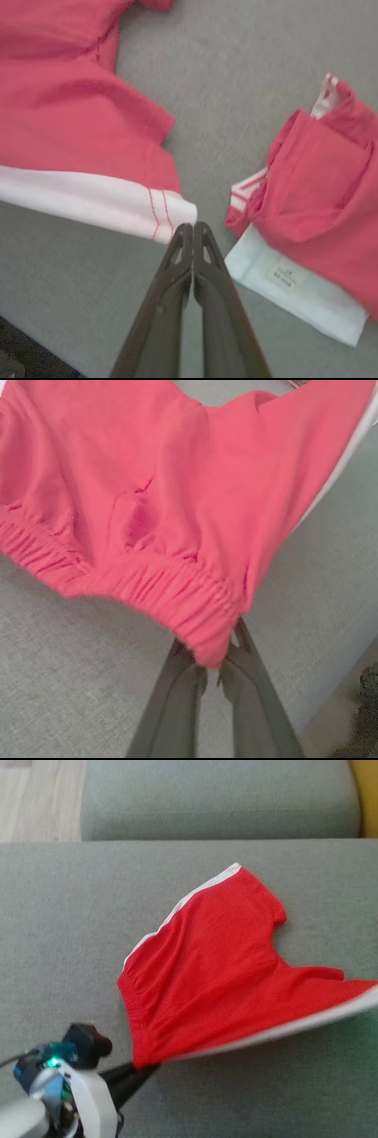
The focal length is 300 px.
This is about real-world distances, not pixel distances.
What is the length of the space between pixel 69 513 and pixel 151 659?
0.303 feet

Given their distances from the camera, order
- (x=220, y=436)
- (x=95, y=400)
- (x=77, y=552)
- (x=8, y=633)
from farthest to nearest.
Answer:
(x=95, y=400) > (x=220, y=436) > (x=8, y=633) > (x=77, y=552)

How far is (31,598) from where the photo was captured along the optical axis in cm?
17.9

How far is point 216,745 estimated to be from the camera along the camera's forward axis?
0.539 ft

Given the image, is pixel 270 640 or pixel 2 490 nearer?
pixel 2 490

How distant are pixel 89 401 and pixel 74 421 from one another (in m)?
0.033

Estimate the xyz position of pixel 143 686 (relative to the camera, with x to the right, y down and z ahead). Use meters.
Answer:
(-0.026, 0.067, 0.169)

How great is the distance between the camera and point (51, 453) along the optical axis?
188mm

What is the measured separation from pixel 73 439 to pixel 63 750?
194mm

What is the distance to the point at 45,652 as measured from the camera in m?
0.166

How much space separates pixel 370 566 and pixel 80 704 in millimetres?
253

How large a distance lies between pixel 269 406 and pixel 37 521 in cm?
20.5

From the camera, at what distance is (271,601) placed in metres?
0.212

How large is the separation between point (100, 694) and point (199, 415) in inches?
8.43

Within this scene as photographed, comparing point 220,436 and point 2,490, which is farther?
point 220,436

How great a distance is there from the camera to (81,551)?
0.481 feet

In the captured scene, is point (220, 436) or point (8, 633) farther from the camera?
point (220, 436)

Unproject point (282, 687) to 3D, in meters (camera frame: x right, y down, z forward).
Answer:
(0.062, 0.078, 0.189)

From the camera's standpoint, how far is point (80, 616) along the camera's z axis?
17.9cm

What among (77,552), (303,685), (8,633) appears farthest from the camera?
(303,685)

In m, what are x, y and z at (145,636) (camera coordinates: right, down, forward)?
(-0.026, 0.041, 0.181)

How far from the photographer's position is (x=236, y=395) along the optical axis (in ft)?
1.087

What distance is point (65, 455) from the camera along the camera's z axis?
0.201 m
